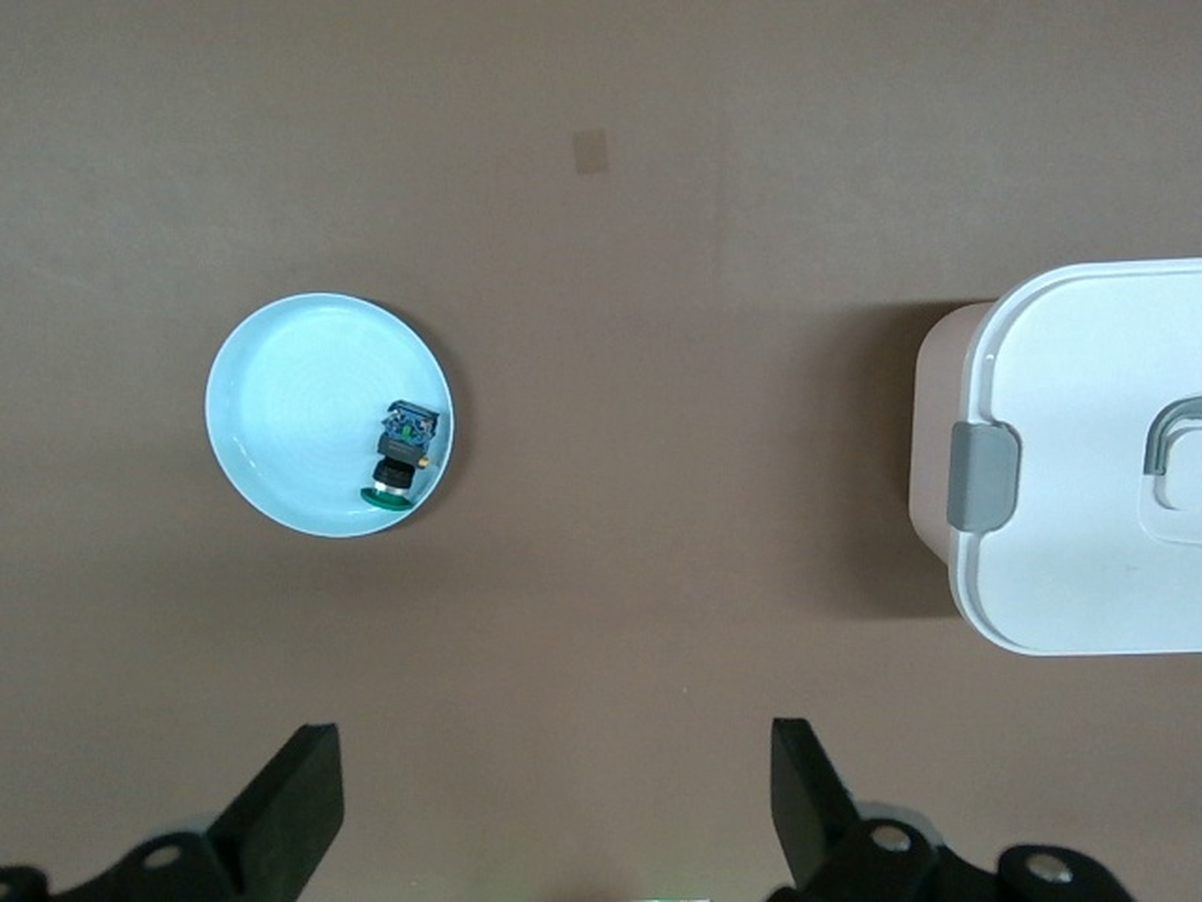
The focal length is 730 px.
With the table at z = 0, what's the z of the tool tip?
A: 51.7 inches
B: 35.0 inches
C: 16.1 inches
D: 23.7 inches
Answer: C
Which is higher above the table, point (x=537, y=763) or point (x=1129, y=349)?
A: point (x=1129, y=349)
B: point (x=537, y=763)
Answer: A
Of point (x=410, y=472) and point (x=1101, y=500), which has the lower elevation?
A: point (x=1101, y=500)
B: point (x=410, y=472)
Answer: B
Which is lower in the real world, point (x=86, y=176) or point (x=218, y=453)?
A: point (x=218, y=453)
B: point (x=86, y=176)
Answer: B
